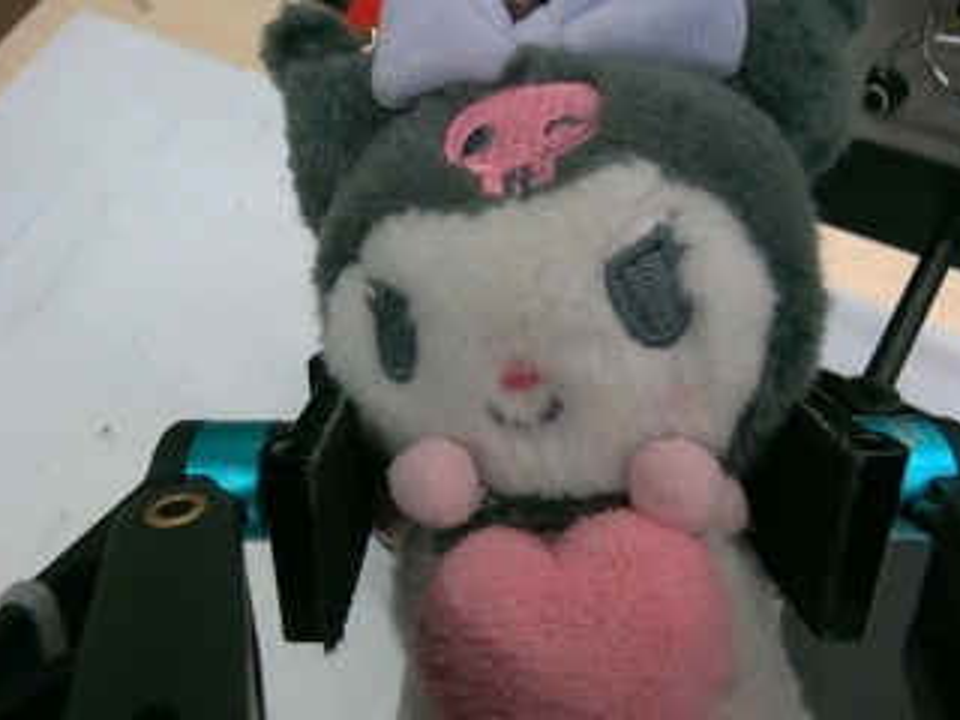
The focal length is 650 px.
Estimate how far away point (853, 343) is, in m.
0.299
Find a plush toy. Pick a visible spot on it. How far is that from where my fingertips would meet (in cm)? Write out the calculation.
Where the fingertips would meet: pixel (530, 397), depth ≈ 11.2 cm
Plush toy: pixel (556, 160), depth ≈ 7.2 cm
Forward = object depth - fingertip depth = 7.2 - 11.2 = -4.0 cm
Right of the fingertips ≈ 0.0 cm
Down from the fingertips ≈ -2.8 cm
Straight-line distance = √(forward² + right² + down²) = √((-4.0)² + 0.0² + (-2.8)²) = 4.9 cm
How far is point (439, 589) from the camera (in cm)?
6.8
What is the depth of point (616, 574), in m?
0.065
